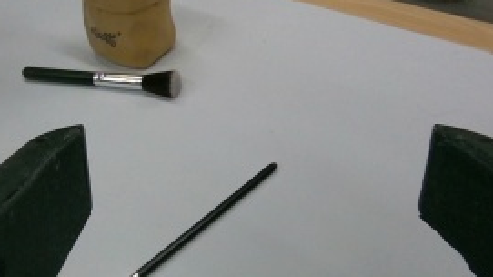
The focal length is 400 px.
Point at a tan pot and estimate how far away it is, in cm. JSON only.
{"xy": [128, 8], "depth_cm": 32.1}
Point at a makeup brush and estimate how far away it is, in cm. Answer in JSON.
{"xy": [159, 84], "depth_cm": 32.6}
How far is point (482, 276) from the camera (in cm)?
8.0
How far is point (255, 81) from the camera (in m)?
0.34
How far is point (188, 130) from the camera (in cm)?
30.3
